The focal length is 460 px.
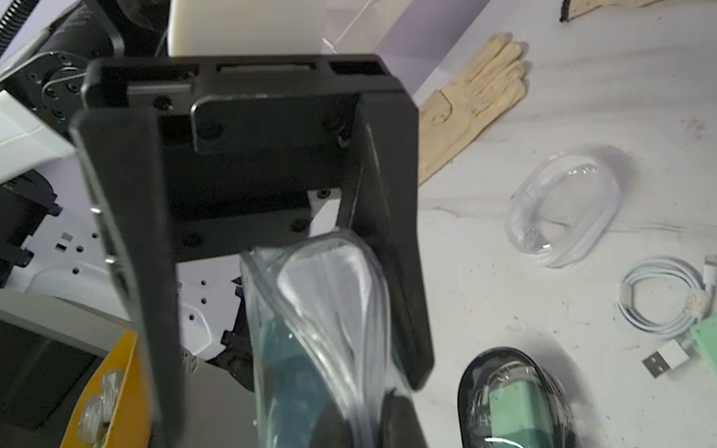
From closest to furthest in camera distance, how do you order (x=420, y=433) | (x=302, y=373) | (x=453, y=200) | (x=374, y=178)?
1. (x=420, y=433)
2. (x=302, y=373)
3. (x=374, y=178)
4. (x=453, y=200)

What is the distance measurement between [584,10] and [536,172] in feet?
0.723

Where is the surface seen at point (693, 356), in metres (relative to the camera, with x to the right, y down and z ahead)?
(0.225, 0.081, 0.322)

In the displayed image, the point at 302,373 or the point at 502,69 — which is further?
the point at 502,69

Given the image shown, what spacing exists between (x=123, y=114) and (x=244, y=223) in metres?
0.059

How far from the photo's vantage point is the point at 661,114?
16.12 inches

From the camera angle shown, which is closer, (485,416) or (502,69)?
(485,416)

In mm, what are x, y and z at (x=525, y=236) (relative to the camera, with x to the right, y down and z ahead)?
(157, 9, 440)

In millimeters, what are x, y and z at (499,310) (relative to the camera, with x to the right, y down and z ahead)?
(134, 73, 451)

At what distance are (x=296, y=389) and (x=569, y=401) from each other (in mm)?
322

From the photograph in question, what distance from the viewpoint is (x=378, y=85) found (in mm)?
158

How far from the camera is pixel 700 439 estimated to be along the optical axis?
303 millimetres

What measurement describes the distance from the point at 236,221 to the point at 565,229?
33.2cm

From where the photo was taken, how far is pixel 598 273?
0.393 m

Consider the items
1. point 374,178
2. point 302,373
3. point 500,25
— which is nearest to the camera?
point 302,373

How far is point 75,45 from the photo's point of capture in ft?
0.752

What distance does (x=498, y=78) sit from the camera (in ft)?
1.907

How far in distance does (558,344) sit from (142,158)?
36.6cm

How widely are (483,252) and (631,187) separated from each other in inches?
5.96

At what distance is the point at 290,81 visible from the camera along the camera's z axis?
15.2 cm

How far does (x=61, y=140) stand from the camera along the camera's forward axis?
26.9 cm

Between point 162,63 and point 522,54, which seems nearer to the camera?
point 162,63

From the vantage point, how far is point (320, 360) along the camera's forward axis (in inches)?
4.31
